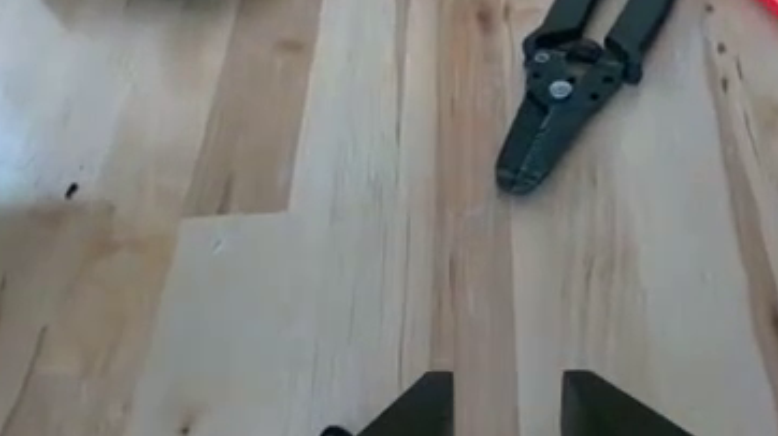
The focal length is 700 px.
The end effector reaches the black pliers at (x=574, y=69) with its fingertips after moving 39 mm right, 40 mm up and 204 mm forward.
